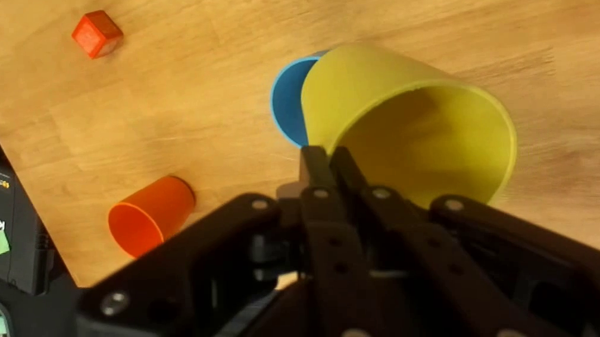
camera to the orange cup at x=170, y=200 distance pls
Measure in cm.
49.5
Any idea how wide the red block is in cm?
4.5
Depth comparison between the yellow cup at x=367, y=88 and the blue cup at x=287, y=105: which is farther?
blue cup
